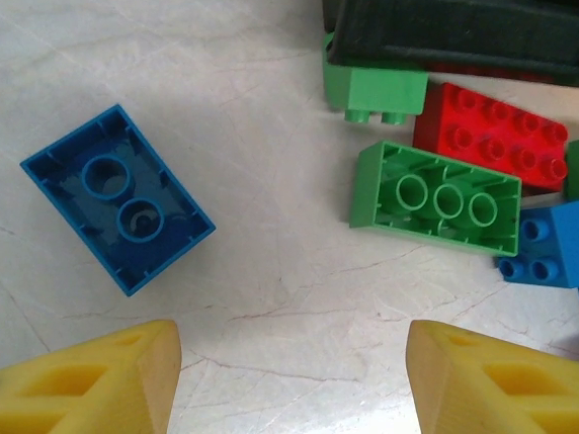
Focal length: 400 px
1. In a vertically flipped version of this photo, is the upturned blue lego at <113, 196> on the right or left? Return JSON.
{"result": "left"}
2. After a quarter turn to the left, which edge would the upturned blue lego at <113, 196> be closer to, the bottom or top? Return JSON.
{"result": "bottom"}
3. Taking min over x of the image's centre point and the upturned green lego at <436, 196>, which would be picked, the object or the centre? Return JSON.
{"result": "the centre"}
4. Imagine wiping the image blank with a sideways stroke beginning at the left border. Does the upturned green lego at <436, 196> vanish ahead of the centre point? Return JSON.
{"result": "no"}
